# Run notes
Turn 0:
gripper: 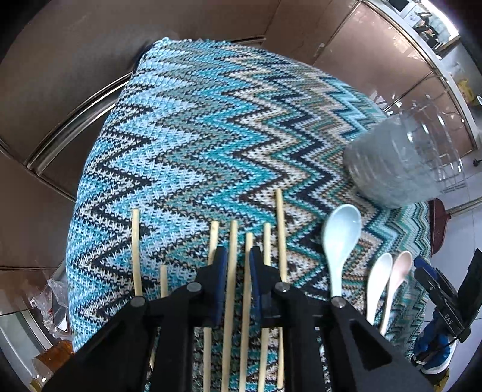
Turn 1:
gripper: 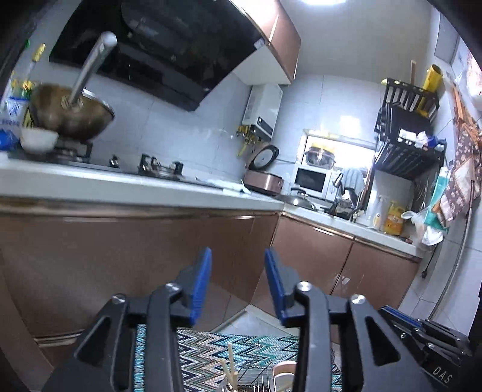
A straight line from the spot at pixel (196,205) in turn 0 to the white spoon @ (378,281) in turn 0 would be 21.4 cm long.
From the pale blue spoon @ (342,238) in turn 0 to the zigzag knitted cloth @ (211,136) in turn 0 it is 15.1 cm.
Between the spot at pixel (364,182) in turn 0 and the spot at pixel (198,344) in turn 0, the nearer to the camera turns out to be the spot at pixel (198,344) in turn 0.
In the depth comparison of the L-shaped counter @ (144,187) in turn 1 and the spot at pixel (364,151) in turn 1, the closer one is the L-shaped counter @ (144,187) in turn 1.
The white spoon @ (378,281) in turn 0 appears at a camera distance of 15.5 cm.
